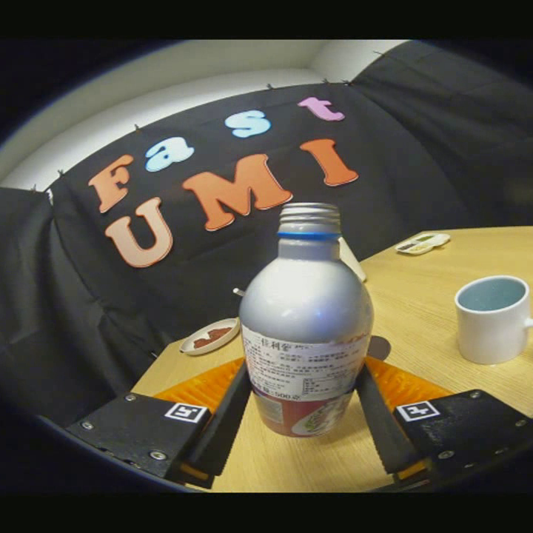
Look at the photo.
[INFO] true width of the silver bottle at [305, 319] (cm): 6
